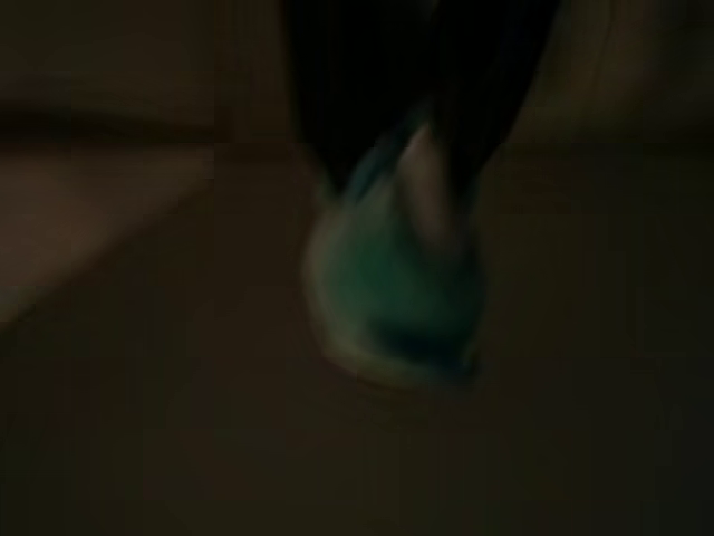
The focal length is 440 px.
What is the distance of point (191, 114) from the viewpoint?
84.6cm

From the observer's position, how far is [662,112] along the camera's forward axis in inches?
33.20

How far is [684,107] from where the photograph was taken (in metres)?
0.846

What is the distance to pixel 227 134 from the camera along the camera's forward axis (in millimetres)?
849
